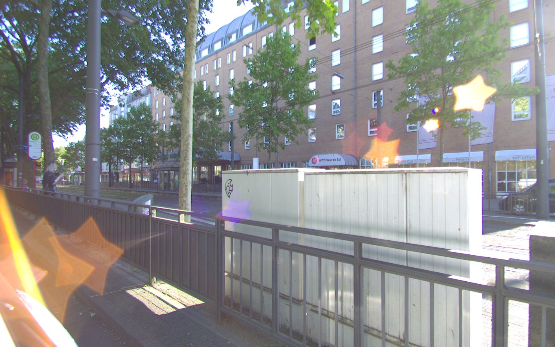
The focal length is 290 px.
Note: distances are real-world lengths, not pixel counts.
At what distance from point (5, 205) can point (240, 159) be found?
30043 millimetres

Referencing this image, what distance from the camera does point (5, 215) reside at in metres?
10.9

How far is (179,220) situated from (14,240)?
422 cm

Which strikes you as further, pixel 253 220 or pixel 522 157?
pixel 522 157

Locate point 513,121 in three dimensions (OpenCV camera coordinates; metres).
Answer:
(18.39, -3.81, 22.08)

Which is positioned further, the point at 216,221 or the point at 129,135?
the point at 129,135

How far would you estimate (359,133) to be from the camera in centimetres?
3068

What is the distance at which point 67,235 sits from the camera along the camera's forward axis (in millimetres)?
6533

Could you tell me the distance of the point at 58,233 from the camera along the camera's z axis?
7129 millimetres

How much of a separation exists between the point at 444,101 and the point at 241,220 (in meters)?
10.7

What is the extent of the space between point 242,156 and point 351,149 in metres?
18.1

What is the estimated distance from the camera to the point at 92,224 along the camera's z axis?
17.1 feet

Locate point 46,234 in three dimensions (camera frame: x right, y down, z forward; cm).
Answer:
(-565, 149, 718)

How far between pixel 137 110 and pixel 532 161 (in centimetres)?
4160

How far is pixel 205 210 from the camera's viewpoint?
15357 millimetres

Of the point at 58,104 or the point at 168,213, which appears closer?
the point at 168,213

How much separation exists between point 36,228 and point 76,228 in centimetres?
299

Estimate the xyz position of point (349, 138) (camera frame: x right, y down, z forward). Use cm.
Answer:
(836, -360, 3139)

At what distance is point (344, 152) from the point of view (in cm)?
3184

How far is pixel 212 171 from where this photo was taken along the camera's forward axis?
49.7 m

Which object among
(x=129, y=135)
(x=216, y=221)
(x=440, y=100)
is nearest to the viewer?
(x=216, y=221)

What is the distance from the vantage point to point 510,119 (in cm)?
2226

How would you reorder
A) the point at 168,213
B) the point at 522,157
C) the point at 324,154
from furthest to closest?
the point at 324,154
the point at 522,157
the point at 168,213
